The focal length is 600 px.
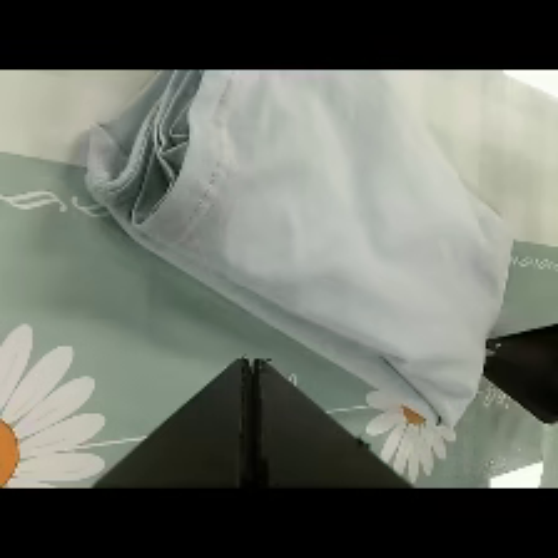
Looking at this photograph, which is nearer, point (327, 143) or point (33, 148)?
point (33, 148)

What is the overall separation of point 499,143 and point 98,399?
40.9cm

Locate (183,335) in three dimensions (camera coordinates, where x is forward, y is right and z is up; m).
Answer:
(0.319, -0.041, -0.025)

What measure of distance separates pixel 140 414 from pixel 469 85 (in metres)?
0.376

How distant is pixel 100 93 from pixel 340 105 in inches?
6.63

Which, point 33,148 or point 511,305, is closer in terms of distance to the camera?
point 33,148

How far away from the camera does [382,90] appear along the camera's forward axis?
41.9 cm

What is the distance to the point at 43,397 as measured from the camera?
0.271 meters

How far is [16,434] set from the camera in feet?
0.866

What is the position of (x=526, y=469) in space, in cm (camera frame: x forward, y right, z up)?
(55.7, 24.8, -16.9)

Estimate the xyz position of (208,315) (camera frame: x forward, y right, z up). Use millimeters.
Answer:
(328, -29, -15)

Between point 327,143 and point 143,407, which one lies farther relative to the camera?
point 327,143

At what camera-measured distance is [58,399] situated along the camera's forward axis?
276mm

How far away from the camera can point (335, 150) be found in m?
0.390

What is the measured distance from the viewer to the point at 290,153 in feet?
1.197

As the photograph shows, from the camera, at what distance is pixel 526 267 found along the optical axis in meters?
0.553

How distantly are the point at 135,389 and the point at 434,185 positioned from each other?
0.927 feet

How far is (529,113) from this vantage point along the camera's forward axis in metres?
0.553

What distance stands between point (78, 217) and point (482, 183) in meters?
0.355

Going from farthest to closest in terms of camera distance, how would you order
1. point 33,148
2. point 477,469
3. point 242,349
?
point 477,469, point 242,349, point 33,148

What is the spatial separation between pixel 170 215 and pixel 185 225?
0.010 metres

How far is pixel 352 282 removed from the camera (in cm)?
38.6

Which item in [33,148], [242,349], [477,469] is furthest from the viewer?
[477,469]
